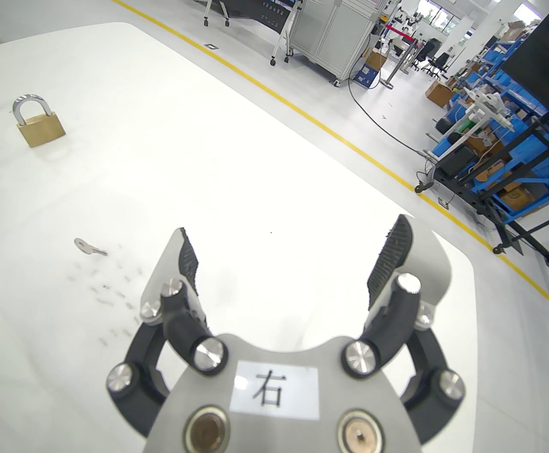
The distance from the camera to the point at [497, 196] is 79.6 inches.
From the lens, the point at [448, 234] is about 68.8 inches away.
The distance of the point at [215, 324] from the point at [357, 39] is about 131.6 inches.
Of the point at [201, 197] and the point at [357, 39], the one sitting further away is the point at [357, 39].
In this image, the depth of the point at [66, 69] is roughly 12.6 inches.
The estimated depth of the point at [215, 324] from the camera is 7.9 inches.
